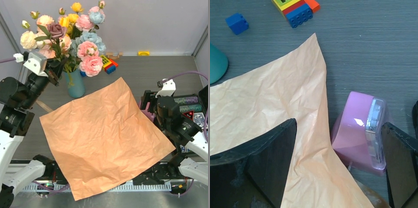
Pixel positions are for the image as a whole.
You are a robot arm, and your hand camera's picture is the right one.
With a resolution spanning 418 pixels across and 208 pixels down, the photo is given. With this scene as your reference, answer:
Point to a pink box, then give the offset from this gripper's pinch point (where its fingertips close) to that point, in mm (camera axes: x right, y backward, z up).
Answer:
(356, 130), offset (21, -28, -9)

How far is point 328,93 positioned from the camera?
0.412 m

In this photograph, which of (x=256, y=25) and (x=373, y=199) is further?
(x=256, y=25)

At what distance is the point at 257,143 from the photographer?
0.336 ft

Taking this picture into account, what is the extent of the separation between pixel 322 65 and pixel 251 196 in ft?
1.059

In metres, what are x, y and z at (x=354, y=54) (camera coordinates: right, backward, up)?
(0.096, -0.433, 0.116)

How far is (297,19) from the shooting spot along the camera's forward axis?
0.493 meters

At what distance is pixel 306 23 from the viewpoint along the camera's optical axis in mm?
504

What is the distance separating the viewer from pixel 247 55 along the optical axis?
50.7cm

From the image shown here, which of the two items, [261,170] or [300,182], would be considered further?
[300,182]

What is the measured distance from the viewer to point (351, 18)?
1.565 feet

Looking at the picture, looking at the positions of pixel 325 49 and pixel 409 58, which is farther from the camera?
pixel 325 49

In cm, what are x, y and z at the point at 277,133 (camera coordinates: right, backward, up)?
(-2.1, -11.8, -1.8)

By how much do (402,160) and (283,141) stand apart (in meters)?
0.072

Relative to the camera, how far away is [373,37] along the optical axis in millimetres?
439

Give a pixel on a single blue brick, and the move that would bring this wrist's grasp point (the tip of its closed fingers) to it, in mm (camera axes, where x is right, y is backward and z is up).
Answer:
[237, 23], offset (-217, -375, 228)

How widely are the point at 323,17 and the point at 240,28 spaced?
226mm

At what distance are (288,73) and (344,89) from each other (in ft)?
0.437

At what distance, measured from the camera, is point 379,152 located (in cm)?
21.0
